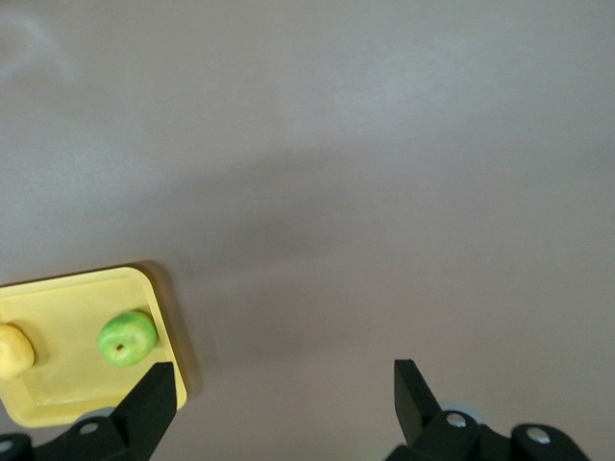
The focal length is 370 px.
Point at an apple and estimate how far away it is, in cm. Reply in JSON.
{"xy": [127, 338], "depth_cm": 54.5}
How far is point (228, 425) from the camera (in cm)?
66.4
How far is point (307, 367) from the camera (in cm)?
61.8
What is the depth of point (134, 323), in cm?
55.5
